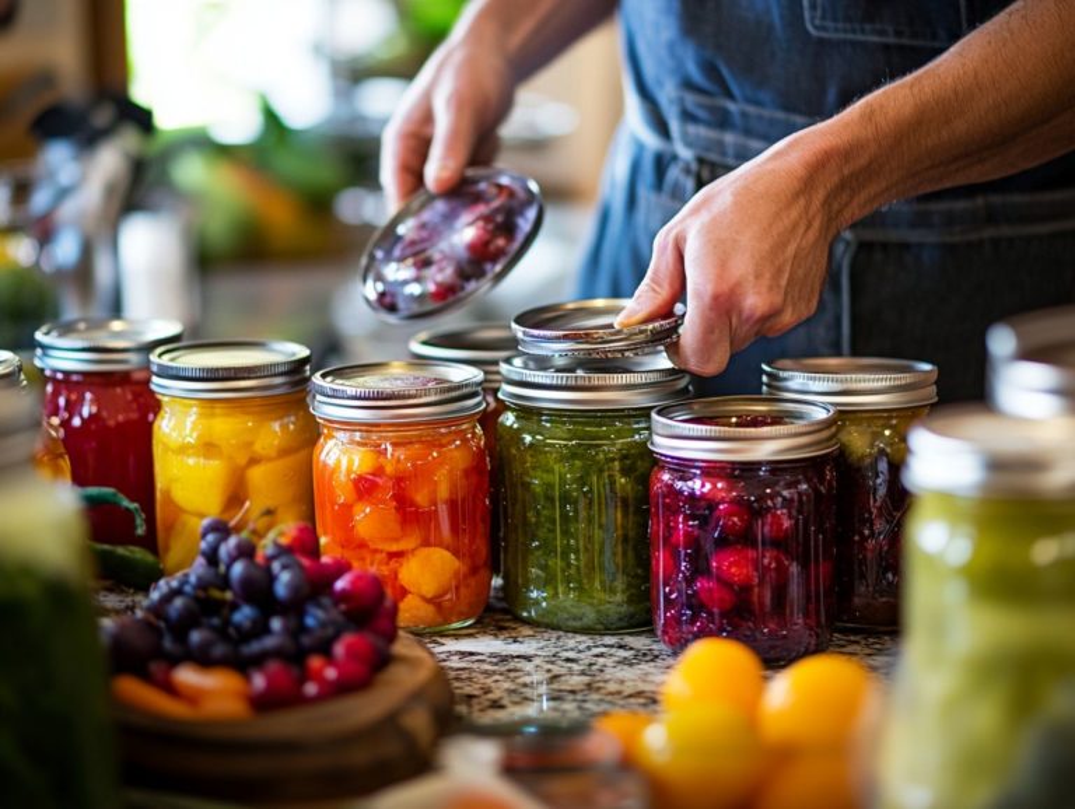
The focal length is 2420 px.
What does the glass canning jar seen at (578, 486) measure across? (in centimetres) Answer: 6.9 cm
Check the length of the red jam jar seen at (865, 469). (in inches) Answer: 5.1 in
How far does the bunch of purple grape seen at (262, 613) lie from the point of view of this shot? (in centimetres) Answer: 102.3 cm
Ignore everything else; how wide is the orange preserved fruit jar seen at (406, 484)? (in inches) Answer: 3.3 in
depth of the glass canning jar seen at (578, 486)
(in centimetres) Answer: 115.9 cm
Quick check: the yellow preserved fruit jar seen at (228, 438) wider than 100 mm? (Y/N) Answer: N
